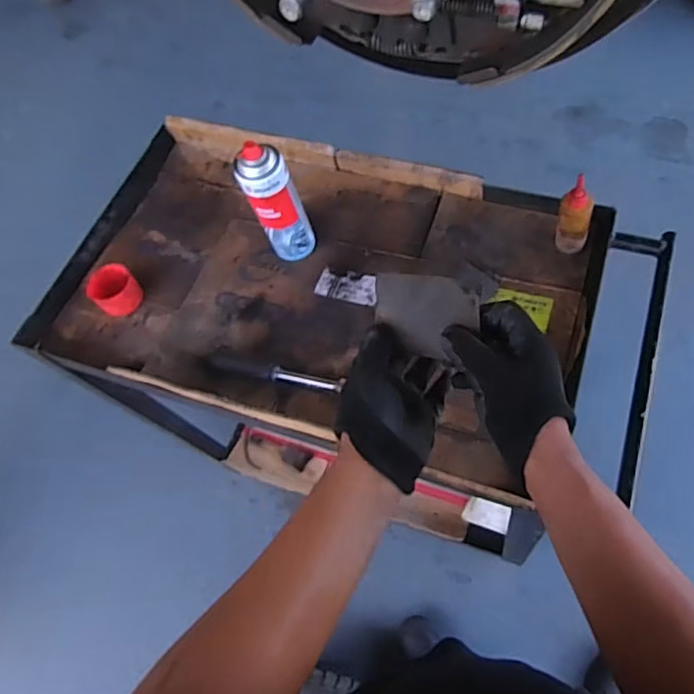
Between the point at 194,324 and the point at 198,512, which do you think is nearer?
the point at 194,324

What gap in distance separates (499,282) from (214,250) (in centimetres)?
45.6

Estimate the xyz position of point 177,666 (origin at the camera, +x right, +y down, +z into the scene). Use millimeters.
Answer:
(-104, 201, 391)

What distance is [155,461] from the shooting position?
195.3 cm

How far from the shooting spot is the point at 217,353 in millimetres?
852

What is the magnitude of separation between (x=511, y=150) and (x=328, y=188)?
3.692 ft

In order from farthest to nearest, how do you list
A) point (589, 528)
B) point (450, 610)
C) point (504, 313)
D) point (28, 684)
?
point (28, 684)
point (450, 610)
point (504, 313)
point (589, 528)

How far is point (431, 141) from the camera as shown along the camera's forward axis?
2.023 m

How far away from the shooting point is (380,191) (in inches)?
36.41

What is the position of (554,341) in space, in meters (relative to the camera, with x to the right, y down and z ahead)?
(0.288, -0.008, 0.764)

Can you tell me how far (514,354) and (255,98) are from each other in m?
2.120

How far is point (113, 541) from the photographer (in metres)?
1.877

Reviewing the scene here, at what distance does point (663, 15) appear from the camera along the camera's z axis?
1948 mm

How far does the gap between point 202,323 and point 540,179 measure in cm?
130.8

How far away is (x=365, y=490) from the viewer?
0.432 meters

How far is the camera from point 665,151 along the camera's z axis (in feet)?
5.665

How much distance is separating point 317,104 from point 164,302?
1.573m

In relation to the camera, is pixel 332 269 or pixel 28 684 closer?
pixel 332 269

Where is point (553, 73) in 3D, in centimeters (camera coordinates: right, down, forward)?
(71.4, -94.7, 186.5)

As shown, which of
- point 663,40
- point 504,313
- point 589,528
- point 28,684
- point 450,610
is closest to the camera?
point 589,528

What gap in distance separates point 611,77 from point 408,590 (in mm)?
1776

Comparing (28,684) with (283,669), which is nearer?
(283,669)

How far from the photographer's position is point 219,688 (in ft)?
1.256
